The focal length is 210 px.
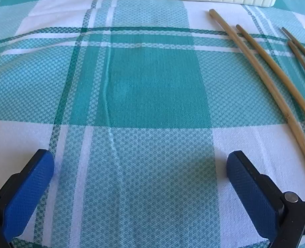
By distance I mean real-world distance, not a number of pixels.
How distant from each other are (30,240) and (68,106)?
0.295ft

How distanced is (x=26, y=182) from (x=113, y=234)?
0.050m

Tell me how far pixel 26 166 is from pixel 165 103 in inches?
3.63

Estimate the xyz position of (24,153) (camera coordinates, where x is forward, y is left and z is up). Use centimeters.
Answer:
(11.1, 7.9, -2.1)

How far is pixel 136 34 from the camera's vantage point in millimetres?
165

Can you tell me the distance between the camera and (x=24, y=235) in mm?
88

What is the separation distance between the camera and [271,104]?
0.138 metres

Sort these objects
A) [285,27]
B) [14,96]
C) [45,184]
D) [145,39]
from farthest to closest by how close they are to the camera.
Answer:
[285,27] → [145,39] → [14,96] → [45,184]

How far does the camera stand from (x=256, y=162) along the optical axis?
11.7cm

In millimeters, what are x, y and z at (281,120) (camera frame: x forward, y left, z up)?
(132, -95, 0)

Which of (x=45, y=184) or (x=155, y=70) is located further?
(x=155, y=70)

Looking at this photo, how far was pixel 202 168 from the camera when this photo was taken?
11.6 centimetres

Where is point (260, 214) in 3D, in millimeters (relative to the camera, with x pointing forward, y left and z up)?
(74, -46, -40)

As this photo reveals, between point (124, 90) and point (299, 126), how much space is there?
5.17 inches

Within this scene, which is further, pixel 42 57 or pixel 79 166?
pixel 42 57

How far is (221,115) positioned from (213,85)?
25 millimetres

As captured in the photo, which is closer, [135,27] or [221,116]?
[221,116]

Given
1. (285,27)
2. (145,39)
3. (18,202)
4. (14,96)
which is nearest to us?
(18,202)

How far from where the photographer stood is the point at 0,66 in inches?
5.57

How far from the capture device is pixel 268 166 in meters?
0.116

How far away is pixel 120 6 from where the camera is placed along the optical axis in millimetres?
186

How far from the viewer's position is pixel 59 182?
10.6 cm

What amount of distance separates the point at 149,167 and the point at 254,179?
5.7cm
